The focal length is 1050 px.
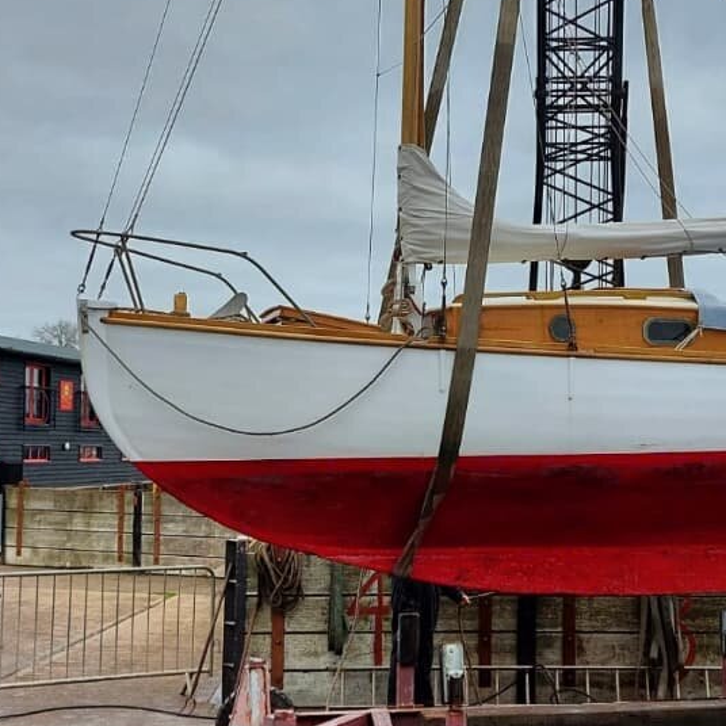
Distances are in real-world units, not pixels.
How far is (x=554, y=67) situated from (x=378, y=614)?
12.9 meters

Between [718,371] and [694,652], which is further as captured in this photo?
[694,652]

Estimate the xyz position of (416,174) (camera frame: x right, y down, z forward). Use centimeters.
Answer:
(40, -135, 758)

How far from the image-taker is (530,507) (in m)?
6.90

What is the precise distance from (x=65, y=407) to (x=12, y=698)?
987 inches

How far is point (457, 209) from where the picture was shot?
24.8 ft

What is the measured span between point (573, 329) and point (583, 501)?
118cm

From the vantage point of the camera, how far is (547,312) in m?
7.38

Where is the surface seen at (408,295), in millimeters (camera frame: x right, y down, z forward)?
(353, -501, 7933)

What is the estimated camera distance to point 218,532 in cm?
1628

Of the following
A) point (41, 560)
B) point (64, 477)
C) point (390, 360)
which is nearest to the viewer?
point (390, 360)

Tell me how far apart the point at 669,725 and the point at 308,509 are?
2630 mm

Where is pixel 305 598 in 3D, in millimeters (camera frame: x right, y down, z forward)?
(-458, 1947, 8798)

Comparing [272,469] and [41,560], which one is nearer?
[272,469]

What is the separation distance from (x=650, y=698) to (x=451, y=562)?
2161 millimetres

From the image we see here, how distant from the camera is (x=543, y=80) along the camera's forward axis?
735 inches

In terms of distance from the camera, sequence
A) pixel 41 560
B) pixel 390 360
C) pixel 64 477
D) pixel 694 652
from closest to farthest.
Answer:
1. pixel 390 360
2. pixel 694 652
3. pixel 41 560
4. pixel 64 477

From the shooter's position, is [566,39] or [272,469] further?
[566,39]

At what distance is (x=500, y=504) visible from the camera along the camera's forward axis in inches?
271

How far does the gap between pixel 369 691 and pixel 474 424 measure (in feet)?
10.2

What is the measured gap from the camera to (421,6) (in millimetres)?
8405

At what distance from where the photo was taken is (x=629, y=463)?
6.76 meters

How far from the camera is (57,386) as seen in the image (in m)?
31.8
